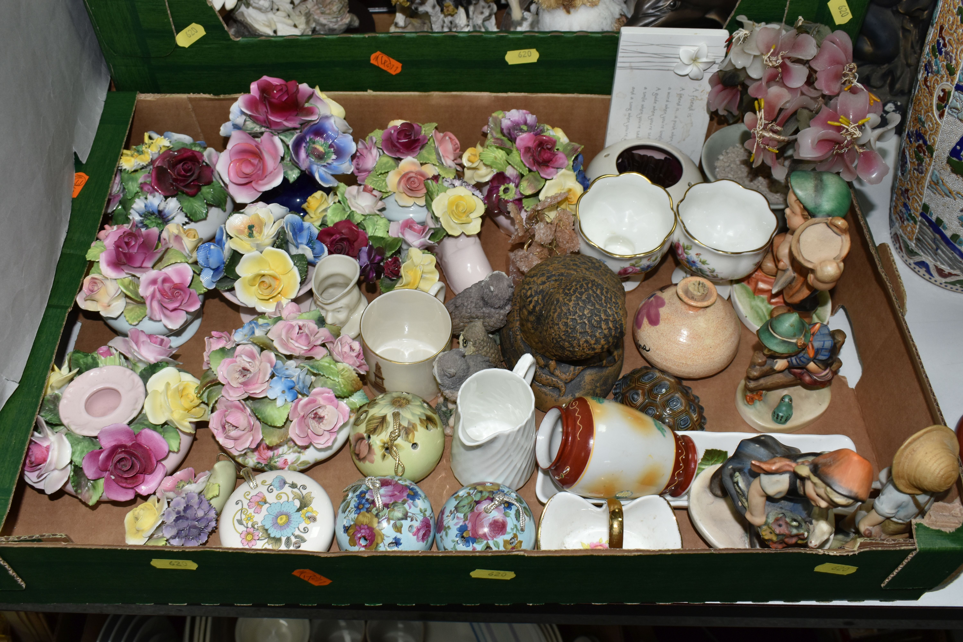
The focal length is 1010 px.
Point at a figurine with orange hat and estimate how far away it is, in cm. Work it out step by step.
Pixel: (791, 489)
Edges: (711, 483), (869, 495)
Size in the image = sqrt((869 - 711)^2 + (495 - 483)^2) = 158 px
True size: about 10.0 cm
Depth = focal length * true size / size in the image = 1010 * 10.0 / 158 = 63.9 cm
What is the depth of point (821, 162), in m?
0.740
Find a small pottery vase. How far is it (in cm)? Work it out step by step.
Pixel: (612, 450)
Edges: (537, 435), (693, 468)
Size in the image = sqrt((693 - 537)^2 + (468 - 435)^2) = 159 px
True size: about 10.8 cm
Depth = focal length * true size / size in the image = 1010 * 10.8 / 159 = 68.6 cm
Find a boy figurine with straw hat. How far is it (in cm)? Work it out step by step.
Pixel: (910, 484)
Edges: (865, 536), (954, 433)
Size in the image = sqrt((954 - 865)^2 + (536 - 433)^2) = 136 px
True size: about 8.3 cm
Depth = focal length * true size / size in the image = 1010 * 8.3 / 136 = 61.6 cm
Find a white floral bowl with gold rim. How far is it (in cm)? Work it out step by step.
Pixel: (625, 224)
Edges: (610, 175), (640, 281)
Size in the image = sqrt((640 - 610)^2 + (281 - 175)^2) = 110 px
True size: about 8.8 cm
Depth = focal length * true size / size in the image = 1010 * 8.8 / 110 = 80.8 cm
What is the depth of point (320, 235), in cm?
77.0
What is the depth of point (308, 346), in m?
0.715
